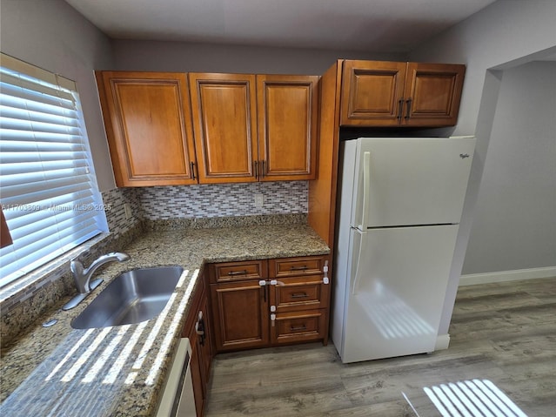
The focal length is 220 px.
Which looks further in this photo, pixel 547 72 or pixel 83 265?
pixel 547 72

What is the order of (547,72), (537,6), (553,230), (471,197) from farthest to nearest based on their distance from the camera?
(553,230)
(547,72)
(471,197)
(537,6)

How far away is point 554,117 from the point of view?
226 centimetres

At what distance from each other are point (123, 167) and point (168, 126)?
445 mm

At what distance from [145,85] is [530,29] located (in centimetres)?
220

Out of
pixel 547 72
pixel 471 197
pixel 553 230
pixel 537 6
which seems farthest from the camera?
pixel 553 230

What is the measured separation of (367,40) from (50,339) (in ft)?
8.35

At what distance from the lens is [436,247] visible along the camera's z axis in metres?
1.51

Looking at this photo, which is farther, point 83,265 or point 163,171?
point 163,171

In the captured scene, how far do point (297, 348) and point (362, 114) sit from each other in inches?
73.7

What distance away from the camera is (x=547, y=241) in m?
2.66

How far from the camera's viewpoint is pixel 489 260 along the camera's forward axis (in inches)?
104

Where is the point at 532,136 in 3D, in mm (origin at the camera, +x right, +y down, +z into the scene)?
(2635, -749, 2290)

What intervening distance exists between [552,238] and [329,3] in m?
3.65

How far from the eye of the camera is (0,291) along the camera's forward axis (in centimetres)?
88

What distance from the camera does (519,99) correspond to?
219 centimetres

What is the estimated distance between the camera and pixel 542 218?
2.56 metres

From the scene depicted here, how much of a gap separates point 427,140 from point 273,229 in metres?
1.31

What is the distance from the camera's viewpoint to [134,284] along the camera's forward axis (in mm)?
1421

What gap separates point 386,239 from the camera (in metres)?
1.45

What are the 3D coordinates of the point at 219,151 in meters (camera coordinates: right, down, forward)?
(-0.43, -0.43, 1.65)

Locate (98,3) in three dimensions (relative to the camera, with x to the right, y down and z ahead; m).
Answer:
(-1.00, -1.15, 1.24)

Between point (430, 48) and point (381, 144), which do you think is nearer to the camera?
point (381, 144)
